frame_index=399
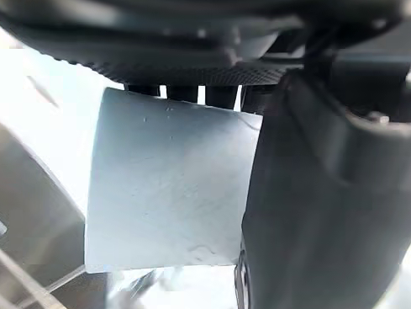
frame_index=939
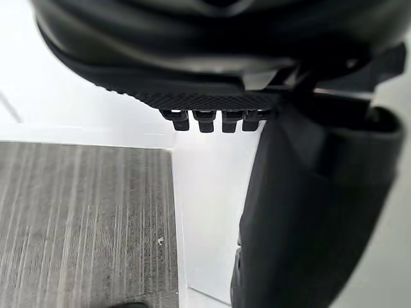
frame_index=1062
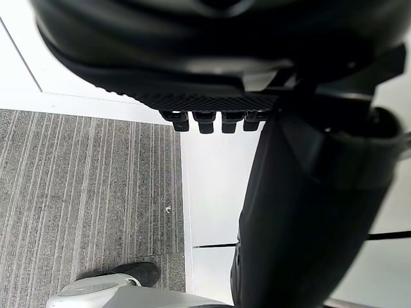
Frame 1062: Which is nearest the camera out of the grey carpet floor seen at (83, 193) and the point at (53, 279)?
The point at (53, 279)
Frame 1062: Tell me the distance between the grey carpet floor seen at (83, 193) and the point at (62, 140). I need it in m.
~0.175 metres
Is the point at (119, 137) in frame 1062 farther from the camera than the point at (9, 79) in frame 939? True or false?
True
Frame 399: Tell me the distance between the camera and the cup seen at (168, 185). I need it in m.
~0.083 metres
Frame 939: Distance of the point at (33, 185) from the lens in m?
~0.506 metres
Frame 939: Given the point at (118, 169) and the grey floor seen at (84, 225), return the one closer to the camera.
The grey floor seen at (84, 225)
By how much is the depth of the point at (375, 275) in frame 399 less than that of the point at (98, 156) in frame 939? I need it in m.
0.538 metres
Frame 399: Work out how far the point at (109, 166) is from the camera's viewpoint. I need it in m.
~0.079 metres
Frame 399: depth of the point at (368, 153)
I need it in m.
~0.045 metres
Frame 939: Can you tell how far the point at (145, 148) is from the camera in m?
~0.658 metres
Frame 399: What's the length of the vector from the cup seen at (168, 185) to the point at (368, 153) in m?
~0.057 metres
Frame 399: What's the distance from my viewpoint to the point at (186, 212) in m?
~0.083 metres
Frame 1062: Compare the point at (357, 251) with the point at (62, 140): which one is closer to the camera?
The point at (357, 251)
